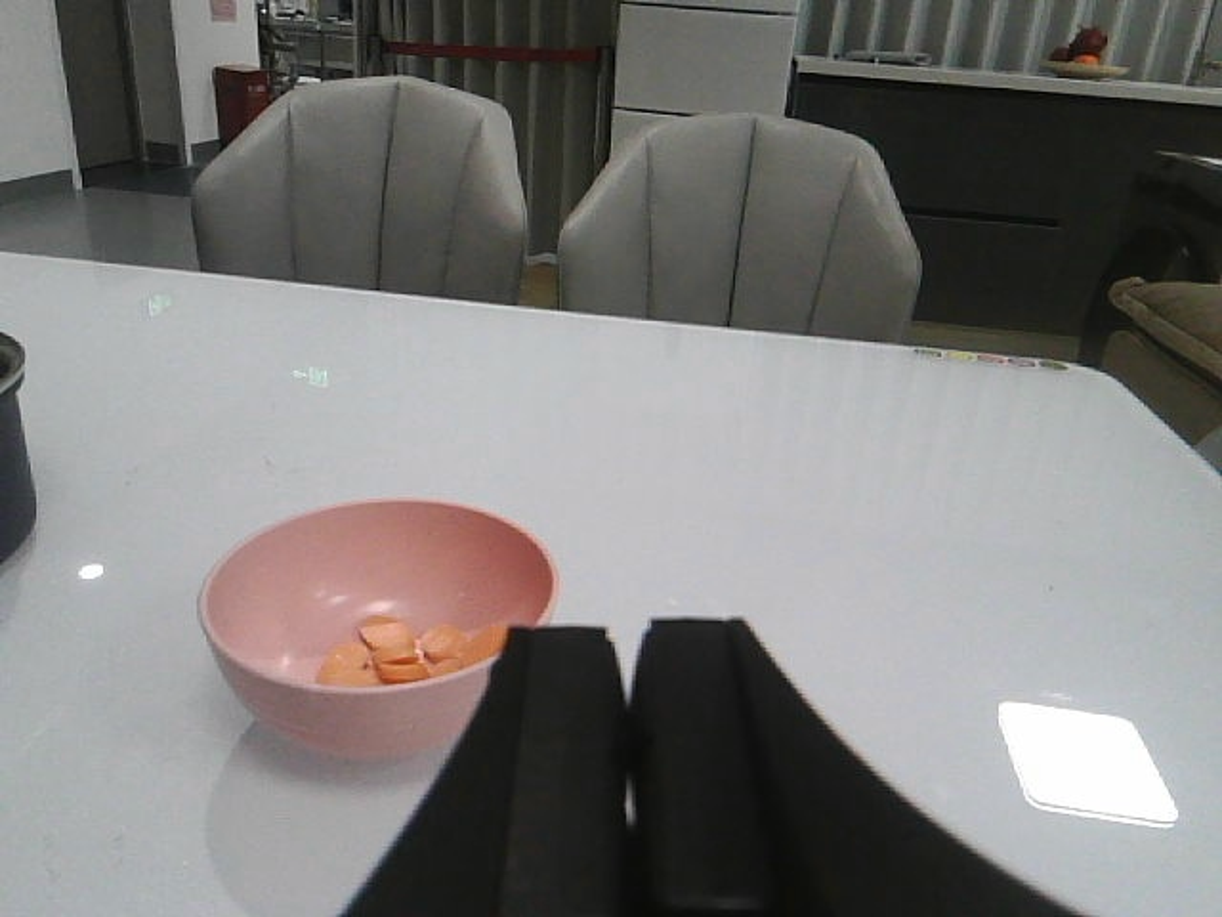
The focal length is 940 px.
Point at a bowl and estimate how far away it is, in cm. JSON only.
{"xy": [291, 593], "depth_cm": 39.9}
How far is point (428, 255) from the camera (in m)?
1.386
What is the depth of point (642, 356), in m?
0.822
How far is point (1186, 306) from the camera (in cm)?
142.8
